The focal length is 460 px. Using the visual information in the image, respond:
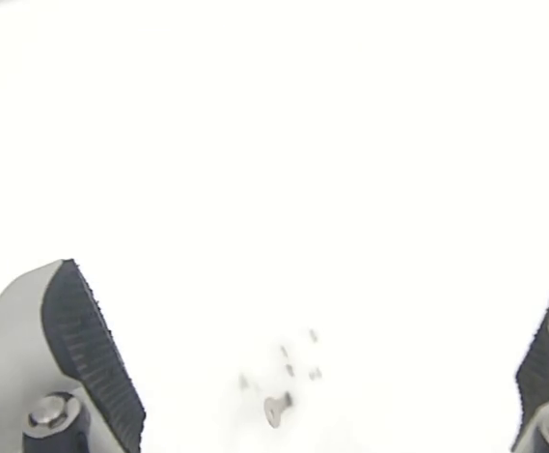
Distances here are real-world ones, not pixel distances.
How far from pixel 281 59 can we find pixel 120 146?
14.1 cm

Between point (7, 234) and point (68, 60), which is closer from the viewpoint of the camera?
point (7, 234)

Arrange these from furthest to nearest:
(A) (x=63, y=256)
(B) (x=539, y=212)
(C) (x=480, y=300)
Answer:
(B) (x=539, y=212)
(C) (x=480, y=300)
(A) (x=63, y=256)

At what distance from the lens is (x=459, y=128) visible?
38.6 cm

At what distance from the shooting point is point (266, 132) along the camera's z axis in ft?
1.17

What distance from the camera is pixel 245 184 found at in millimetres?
343

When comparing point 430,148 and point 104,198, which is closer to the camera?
point 104,198

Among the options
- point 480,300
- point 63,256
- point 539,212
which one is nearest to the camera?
point 63,256

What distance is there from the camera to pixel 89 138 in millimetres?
338

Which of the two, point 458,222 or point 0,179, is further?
point 458,222

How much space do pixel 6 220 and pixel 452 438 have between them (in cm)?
33.6

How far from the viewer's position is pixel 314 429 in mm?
295

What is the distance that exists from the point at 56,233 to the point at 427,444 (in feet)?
0.95

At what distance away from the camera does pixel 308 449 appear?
290mm

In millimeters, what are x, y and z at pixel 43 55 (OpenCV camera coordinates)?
(-162, -120, 353)

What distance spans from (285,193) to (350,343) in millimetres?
118

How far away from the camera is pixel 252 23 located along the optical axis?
0.39m

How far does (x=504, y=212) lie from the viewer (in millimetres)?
369

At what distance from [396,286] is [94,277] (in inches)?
8.17

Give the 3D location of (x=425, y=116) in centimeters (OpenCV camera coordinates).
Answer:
(12.6, -9.2, 38.5)

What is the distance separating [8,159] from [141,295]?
126mm

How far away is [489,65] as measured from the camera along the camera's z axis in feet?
1.35

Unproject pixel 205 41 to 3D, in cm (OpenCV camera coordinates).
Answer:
(-5.2, -14.1, 37.5)
